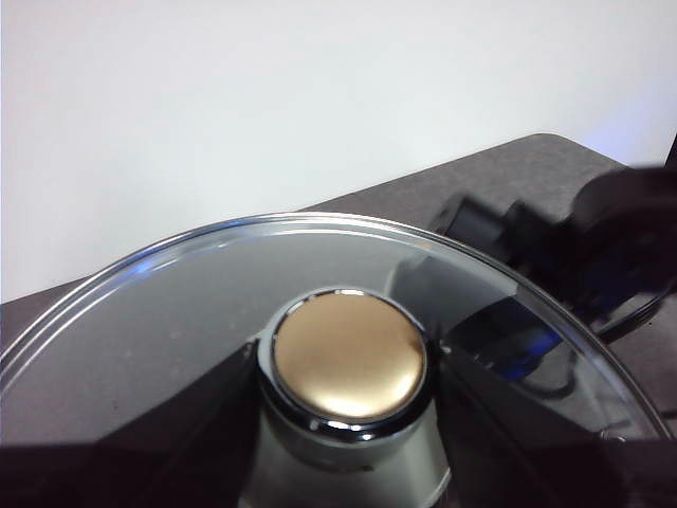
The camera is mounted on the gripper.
| the spot at (447, 49) depth value (metres) | 0.926 |
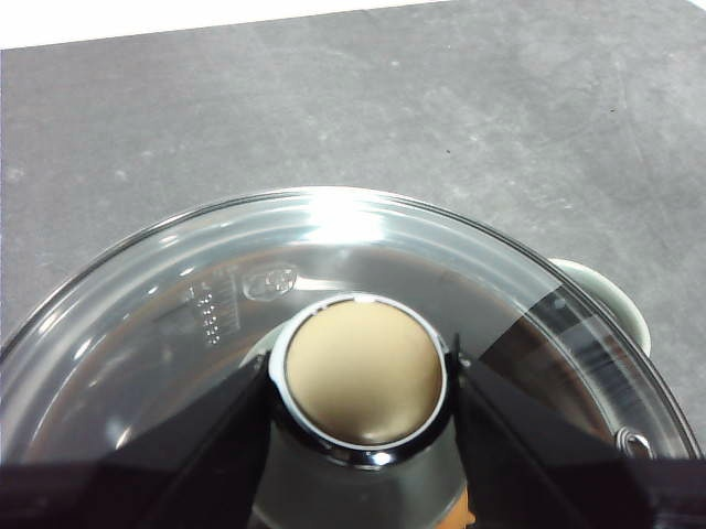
| the spot at (634, 435) depth value (metres) | 0.190 |
